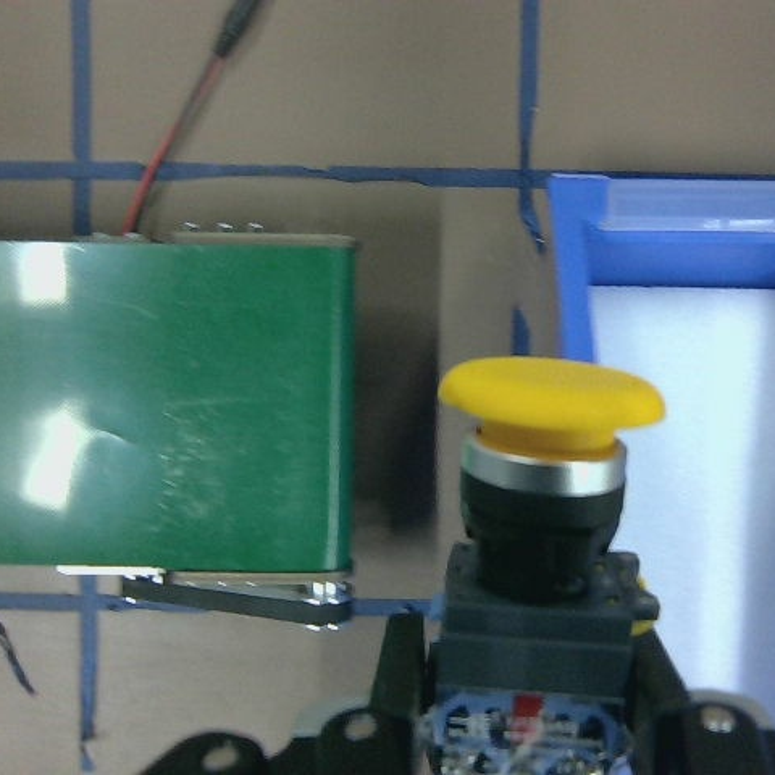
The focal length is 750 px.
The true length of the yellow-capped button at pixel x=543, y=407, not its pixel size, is 4.2 centimetres.
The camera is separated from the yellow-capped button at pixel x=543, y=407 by 13.7 centimetres.
